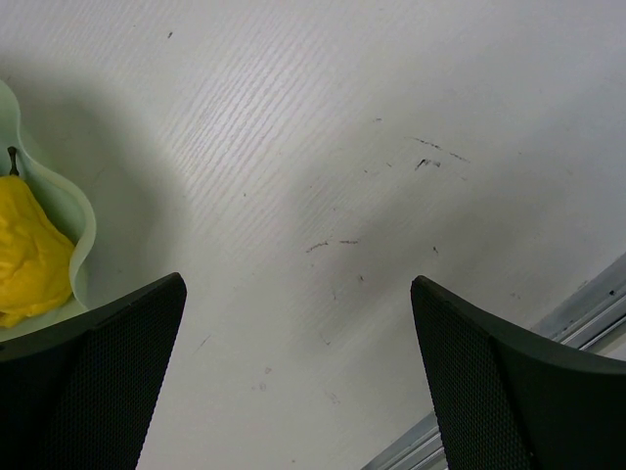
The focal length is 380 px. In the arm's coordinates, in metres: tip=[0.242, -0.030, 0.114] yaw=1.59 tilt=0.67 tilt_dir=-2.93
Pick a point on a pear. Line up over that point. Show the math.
Pear: pixel (35, 252)
Going straight down, the gripper lands at: (327, 230)
Error right in the image ≈ -0.185 m
Error up in the image ≈ -0.013 m
Image right, in the arm's axes = (cos(yaw), sin(yaw)) = (cos(1.59), sin(1.59)) = (-0.019, 1.000)
Image up, in the arm's axes = (-sin(yaw), cos(yaw)) = (-1.000, -0.019)
Move = error right * image right + error up * image up = -0.185 * (-0.019, 1.000) + (-0.013) * (-1.000, -0.019) = (0.017, -0.185) m
Goal = tip + move = (0.242, -0.030) + (0.017, -0.185) = (0.259, -0.215) m
Distance to move = sqrt(0.017^2 + (-0.185)^2) = 0.186 m
Lined up already (within 0.02 m)? 0.186 >= 0.02, so no
